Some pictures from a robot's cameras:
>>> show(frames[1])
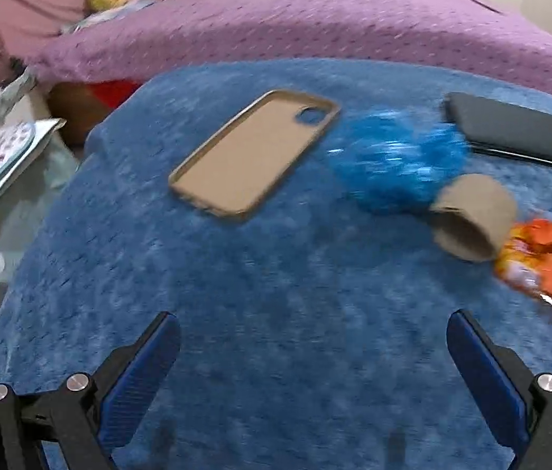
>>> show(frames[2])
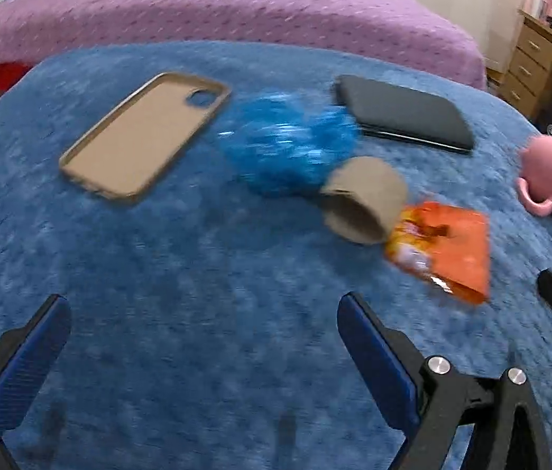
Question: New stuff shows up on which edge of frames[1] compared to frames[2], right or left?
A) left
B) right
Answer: A)

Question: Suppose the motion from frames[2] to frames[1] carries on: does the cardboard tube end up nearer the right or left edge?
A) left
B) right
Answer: B)

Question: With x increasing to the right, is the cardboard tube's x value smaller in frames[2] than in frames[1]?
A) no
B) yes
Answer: B)

